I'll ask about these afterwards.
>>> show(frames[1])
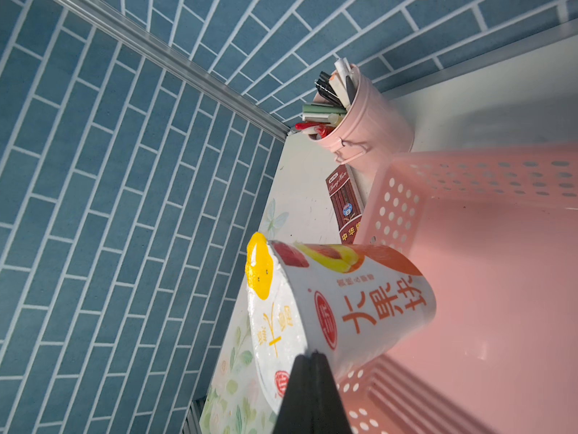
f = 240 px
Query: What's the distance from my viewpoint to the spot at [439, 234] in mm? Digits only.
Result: 260
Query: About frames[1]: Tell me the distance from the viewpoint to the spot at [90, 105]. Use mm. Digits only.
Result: 516
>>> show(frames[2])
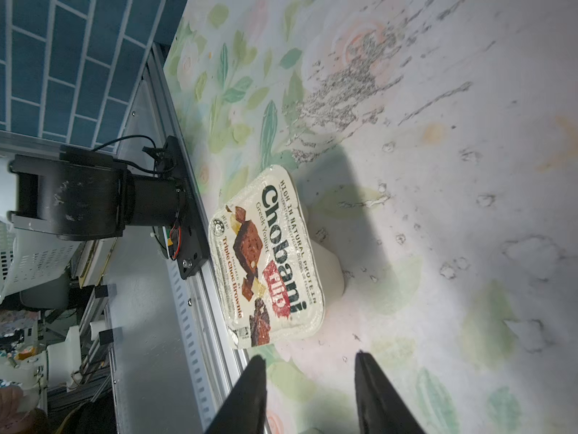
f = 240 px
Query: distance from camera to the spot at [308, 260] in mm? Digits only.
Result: 148
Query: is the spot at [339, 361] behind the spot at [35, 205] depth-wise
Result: no
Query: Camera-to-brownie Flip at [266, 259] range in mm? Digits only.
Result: 174
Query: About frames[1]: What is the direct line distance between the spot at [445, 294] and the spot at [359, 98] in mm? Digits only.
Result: 214
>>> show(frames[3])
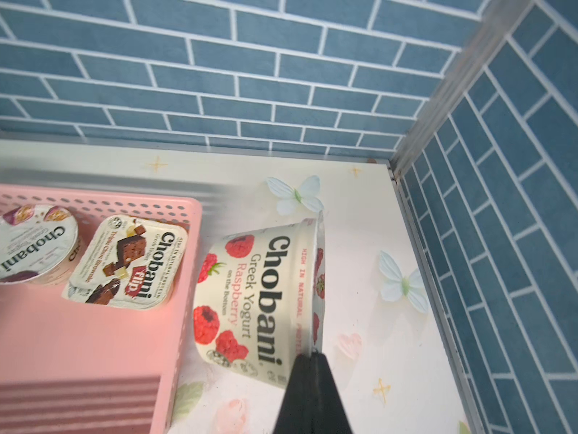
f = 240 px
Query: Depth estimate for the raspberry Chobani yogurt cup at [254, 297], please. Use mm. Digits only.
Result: 95
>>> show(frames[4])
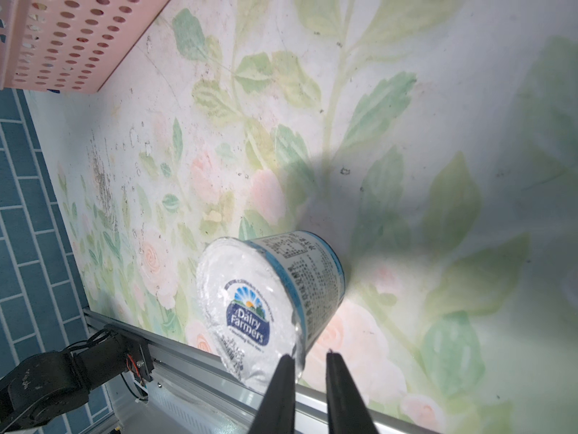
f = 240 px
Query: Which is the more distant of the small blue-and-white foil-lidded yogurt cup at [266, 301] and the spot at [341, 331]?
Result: spot at [341, 331]
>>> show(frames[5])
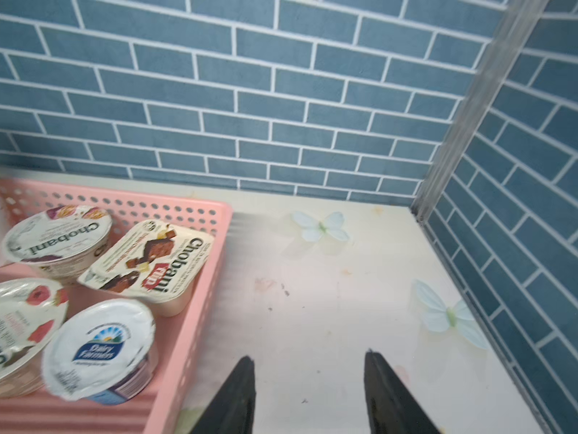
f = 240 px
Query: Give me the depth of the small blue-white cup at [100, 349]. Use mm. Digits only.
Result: 212
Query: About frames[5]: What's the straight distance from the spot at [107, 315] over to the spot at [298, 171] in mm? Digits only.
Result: 378
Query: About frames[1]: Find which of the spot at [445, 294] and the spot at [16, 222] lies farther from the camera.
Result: spot at [16, 222]
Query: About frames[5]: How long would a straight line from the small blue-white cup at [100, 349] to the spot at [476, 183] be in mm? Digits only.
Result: 577
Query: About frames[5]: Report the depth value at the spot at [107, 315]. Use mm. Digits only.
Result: 230
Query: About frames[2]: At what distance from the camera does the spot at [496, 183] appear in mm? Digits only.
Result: 118
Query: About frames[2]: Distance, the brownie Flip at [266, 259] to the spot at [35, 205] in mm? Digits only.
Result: 242
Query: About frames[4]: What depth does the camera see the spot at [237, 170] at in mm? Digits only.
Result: 198
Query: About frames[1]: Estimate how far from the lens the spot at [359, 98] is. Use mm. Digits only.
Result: 269
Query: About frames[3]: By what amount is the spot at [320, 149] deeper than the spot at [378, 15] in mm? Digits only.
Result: 184
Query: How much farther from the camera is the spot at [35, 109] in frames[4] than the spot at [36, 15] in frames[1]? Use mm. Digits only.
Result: 85
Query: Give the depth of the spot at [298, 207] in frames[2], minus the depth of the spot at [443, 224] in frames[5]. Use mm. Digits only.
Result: -353
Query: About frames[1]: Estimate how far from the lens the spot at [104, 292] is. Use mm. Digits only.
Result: 541
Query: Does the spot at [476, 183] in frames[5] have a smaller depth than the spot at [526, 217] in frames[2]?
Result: no
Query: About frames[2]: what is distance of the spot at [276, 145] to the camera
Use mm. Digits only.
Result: 233
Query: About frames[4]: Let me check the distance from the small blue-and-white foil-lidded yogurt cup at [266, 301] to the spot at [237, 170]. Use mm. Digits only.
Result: 119
